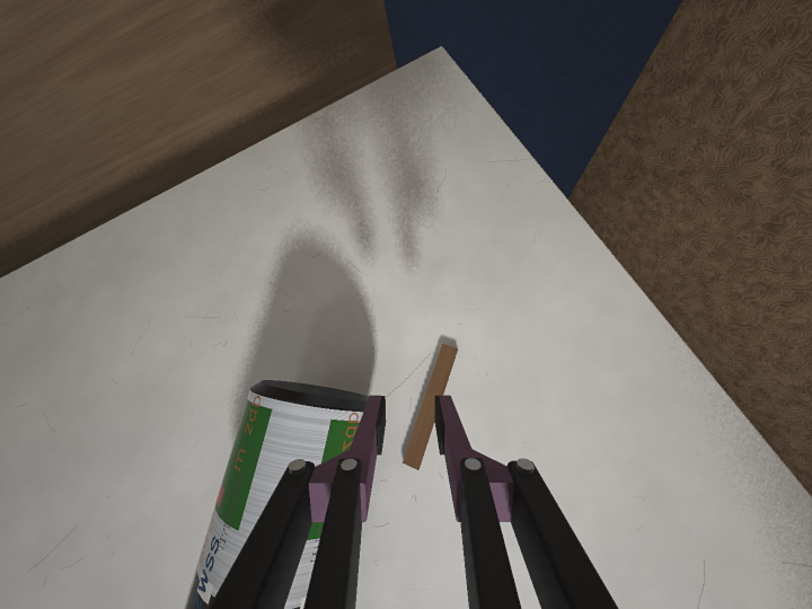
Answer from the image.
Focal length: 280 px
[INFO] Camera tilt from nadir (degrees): 19°
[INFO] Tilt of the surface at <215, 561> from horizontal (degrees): 19°
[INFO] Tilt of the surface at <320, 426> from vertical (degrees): 58°
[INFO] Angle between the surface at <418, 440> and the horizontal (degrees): 0°
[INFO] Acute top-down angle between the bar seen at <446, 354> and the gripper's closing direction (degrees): 69°
